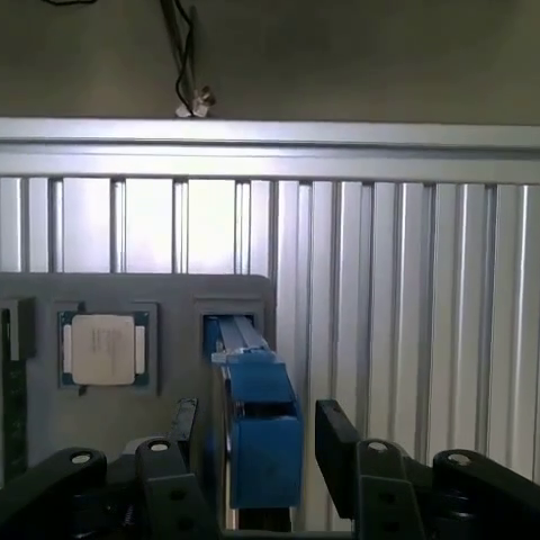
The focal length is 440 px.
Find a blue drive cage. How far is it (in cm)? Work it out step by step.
Position in the image: (266, 428)
Opposite edges: (230, 414), (297, 404)
Size in the image = √((297 − 230)² + (414 − 404)²) = 68 px
Physical size ≈ 1.9 cm
Depth = focal length × physical size / size in the image = 440 × 1.9 / 68 = 12.3 cm
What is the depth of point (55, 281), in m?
0.273
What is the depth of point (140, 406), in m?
0.278
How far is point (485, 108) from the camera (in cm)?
110.2
